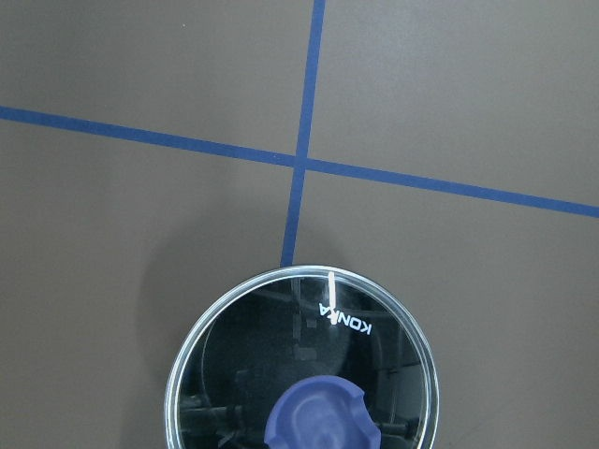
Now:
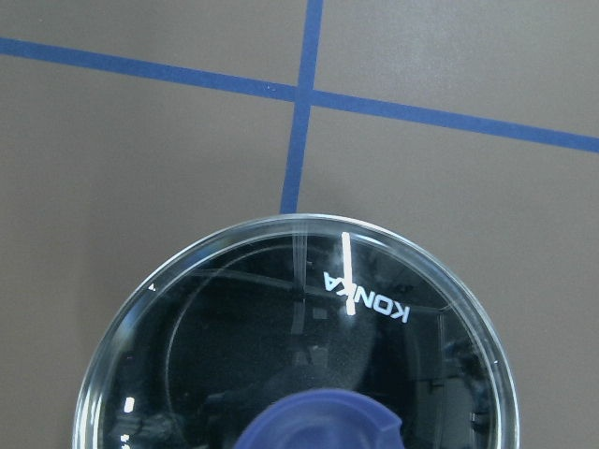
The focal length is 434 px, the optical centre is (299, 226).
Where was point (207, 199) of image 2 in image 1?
[230, 239]
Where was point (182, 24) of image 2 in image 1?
[210, 109]
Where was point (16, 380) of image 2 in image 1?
[92, 373]
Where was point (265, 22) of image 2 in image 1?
[272, 108]
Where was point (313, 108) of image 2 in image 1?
[306, 171]
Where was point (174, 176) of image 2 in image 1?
[206, 222]
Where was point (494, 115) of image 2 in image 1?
[438, 176]
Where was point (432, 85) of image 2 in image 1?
[394, 154]
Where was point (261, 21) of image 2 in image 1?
[269, 106]
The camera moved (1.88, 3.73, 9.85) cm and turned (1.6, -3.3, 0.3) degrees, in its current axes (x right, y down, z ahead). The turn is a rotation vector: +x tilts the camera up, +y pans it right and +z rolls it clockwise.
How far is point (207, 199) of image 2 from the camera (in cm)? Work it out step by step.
Same point in image 1: (230, 239)
Lens distortion: small
Corrected for the turn = (230, 239) rotated by (-1.6, 3.3, -0.3) degrees = (255, 251)
Shift in y = 251 - 199 = 52 px
Pixels from centre = 251 - 226 = 25 px
Depth = (focal length * move down - pixels from centre * move ahead) / shift = (434 * 3.73 - 25 * 9.85) / 52 = (1618.82 - 246.25) / 52 = 1372.57 / 52 = 26.4 cm
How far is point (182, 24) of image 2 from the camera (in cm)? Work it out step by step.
Same point in image 1: (210, 109)
Lens distortion: small
Corrected for the turn = (210, 109) rotated by (-1.6, 3.3, -0.3) degrees = (236, 123)
Shift in y = 123 - 24 = 99 px
Pixels from centre = 123 - 226 = -103 px
Depth = (focal length * move down - pixels from centre * move ahead) / shift = (434 * 3.73 - (-103) * 9.85) / 99 = (1618.82 - (-1014.55)) / 99 = 2633.37 / 99 = 26.6 cm
